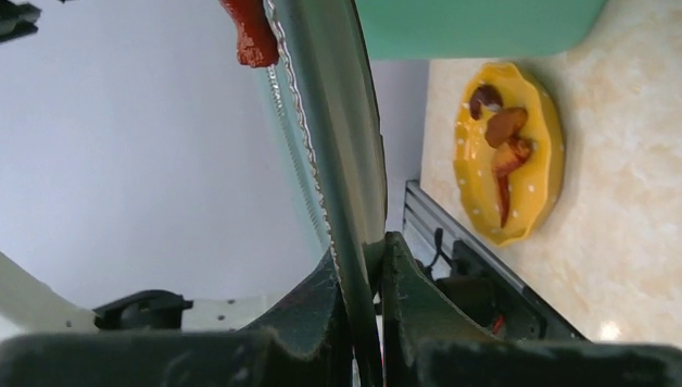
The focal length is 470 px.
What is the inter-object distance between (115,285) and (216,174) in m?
0.24

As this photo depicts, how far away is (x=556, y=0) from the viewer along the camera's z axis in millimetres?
330

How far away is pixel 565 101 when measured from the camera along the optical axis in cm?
40.5

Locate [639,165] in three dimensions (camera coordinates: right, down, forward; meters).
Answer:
(0.223, -0.020, 0.329)

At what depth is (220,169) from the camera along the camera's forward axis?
74.7cm

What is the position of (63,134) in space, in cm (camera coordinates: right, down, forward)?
(-38.5, -8.4, 68.6)

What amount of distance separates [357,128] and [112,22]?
2.204 ft

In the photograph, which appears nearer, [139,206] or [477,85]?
[477,85]

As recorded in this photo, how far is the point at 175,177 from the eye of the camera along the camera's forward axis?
0.74 metres

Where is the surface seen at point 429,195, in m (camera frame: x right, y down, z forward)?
(0.140, 0.002, 0.729)

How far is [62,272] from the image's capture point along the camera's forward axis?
29.64 inches

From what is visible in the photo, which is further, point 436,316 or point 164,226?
point 164,226

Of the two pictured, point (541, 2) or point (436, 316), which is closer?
point (436, 316)

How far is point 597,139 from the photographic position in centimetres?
36.9

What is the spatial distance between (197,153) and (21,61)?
0.814 feet

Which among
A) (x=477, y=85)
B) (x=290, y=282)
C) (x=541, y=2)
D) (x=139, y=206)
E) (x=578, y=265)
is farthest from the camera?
(x=290, y=282)

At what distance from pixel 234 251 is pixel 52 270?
0.864 ft

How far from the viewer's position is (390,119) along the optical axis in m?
0.77

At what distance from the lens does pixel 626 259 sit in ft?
1.14

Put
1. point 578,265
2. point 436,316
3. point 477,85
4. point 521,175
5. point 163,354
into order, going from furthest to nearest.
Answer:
point 477,85
point 521,175
point 578,265
point 436,316
point 163,354

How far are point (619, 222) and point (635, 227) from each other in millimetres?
16

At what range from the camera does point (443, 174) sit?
0.68 m

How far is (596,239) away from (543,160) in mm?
86
